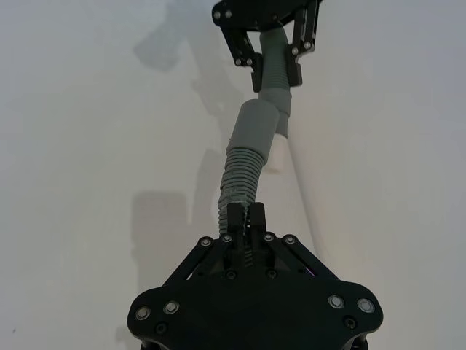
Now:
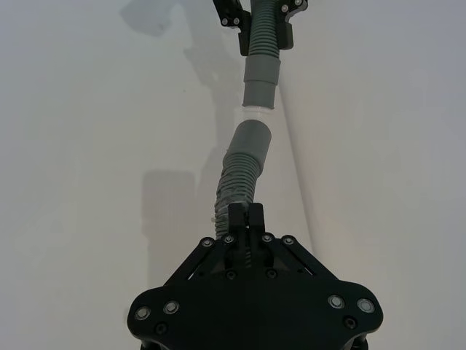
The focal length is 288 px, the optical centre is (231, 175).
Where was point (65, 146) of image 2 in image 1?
[83, 177]
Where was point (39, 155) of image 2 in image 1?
[58, 186]
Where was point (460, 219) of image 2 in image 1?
out of view
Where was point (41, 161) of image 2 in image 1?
[60, 192]
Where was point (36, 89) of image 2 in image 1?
[55, 122]
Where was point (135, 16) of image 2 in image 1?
[146, 52]
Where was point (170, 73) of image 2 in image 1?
[180, 105]
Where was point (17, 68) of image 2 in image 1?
[38, 103]
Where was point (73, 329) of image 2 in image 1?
out of view
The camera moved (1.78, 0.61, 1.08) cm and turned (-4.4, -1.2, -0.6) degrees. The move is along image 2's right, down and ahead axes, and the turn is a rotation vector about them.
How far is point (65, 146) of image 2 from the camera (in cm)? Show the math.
In image 1: (83, 177)
Lens distortion: small
Without the rotation = (83, 177) rotated by (4.4, 1.2, 0.6) degrees = (90, 153)
Parallax in x = 90 − 65 = 25 px
Pixels from centre = 90 − 231 = -141 px
Depth = (focal length × move right − pixels from centre × move ahead) / parallax = (288 × 1.78 − (-141) × 1.08) / 25 = (512.64 − (-152.28)) / 25 = 664.92 / 25 = 26.6 cm
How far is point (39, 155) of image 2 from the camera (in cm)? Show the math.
In image 1: (58, 186)
Lens distortion: small
Without the rotation = (58, 186) rotated by (4.4, 1.2, 0.6) degrees = (66, 162)
Parallax in x = 66 − 39 = 27 px
Pixels from centre = 66 − 231 = -165 px
Depth = (focal length × move right − pixels from centre × move ahead) / parallax = (288 × 1.78 − (-165) × 1.08) / 27 = (512.64 − (-178.2)) / 27 = 690.84 / 27 = 25.6 cm
